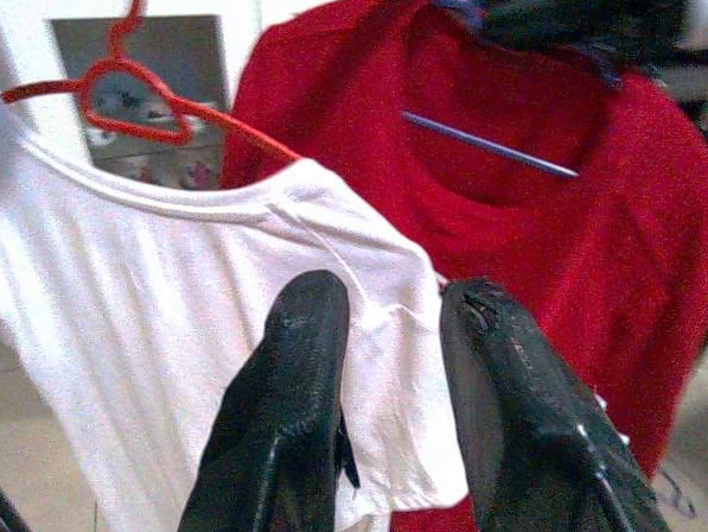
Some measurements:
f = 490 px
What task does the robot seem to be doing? Handling clothes on hangers
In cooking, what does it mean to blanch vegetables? Boil briefly, then cool quickly
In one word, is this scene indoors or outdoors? Indoors
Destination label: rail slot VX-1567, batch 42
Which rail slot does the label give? The label gives rail slot VX-1567.
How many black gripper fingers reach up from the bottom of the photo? There are two black gripper fingers.
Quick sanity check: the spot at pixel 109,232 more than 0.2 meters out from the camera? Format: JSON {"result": true}
